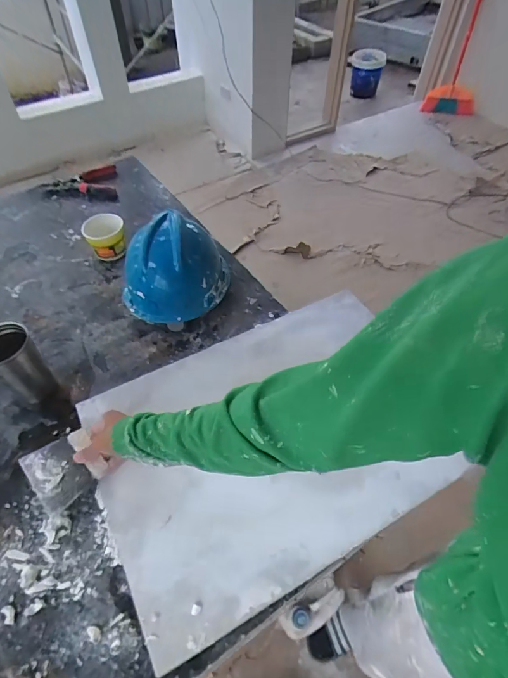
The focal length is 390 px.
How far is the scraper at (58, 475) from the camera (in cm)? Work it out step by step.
Endpoints: (40, 503), (109, 461)
Physical span ≈ 12.2 cm
Span in pixels = √((109 - 40)² + (503 - 461)²) = 81 px
Depth = focal length × physical span / span in pixels = 390 × 12.2 / 81 = 58.7 cm
